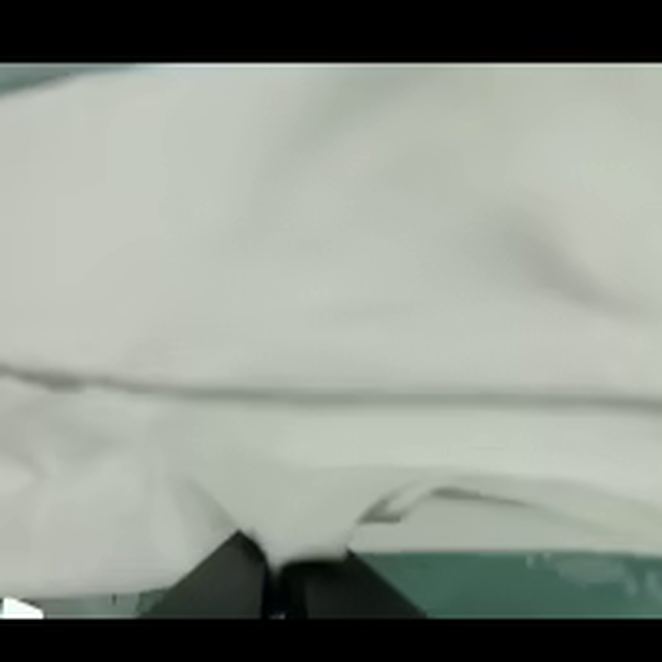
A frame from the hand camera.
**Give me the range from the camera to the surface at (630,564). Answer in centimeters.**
27.9cm.

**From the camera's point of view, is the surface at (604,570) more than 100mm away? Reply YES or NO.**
YES

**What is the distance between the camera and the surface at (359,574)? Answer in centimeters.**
About 14.9cm from the camera.

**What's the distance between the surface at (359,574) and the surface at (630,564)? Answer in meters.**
It comes to 0.169m.

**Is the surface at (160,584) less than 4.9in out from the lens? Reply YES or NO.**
NO

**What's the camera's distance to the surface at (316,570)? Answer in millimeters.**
Approximately 151mm.

